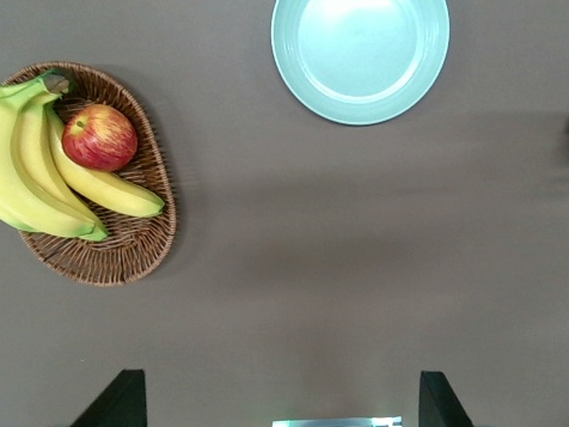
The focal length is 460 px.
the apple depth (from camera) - 49.6 centimeters.
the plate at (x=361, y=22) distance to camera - 52.5 centimeters.
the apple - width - 7.4 centimeters.
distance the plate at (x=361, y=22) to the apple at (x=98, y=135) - 31.7 centimeters.
